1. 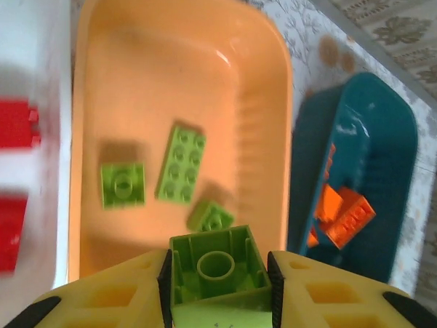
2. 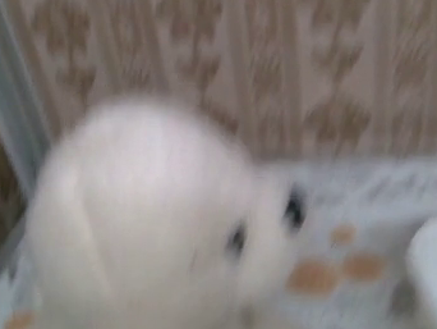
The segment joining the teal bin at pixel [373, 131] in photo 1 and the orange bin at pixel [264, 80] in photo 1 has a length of 212 millimeters.
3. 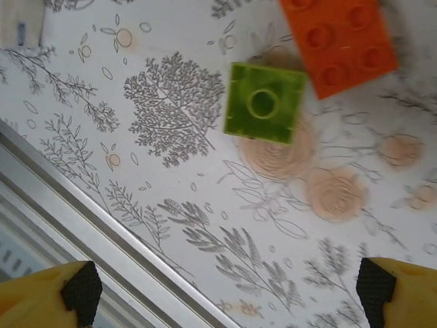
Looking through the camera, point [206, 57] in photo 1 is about 263 millimeters away.
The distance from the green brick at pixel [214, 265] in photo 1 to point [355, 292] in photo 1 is 42 millimeters.
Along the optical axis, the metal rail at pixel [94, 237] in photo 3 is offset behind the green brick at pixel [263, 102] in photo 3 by 86 millimeters.
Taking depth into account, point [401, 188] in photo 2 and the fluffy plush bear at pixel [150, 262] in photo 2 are 351 millimeters apart.
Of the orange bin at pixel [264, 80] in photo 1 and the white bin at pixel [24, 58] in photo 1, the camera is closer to the white bin.
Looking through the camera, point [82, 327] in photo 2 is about 195 millimeters away.
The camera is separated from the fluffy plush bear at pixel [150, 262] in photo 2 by 181 millimeters.
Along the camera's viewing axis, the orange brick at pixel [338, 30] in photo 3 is 111 millimeters out.
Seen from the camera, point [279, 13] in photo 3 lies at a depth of 133 millimeters.
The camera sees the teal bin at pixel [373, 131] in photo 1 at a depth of 387 millimeters.
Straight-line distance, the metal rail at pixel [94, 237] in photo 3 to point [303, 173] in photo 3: 154 millimeters.
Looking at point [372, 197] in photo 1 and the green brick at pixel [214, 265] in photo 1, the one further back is point [372, 197] in photo 1.
